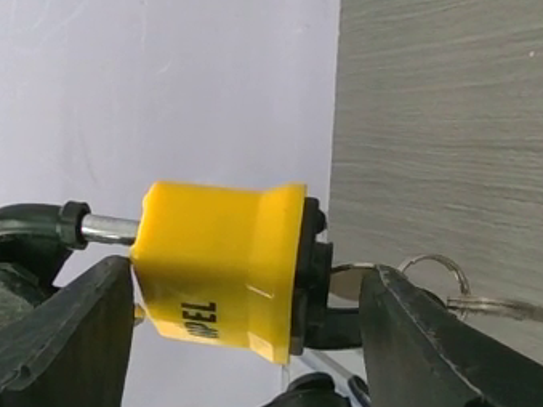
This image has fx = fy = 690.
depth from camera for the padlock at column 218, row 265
13.5 cm

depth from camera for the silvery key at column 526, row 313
39.8 cm

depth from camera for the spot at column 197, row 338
14.9 cm

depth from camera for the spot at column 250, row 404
75.5 cm

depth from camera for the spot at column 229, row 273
13.5 cm

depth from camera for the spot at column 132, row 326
14.5 cm

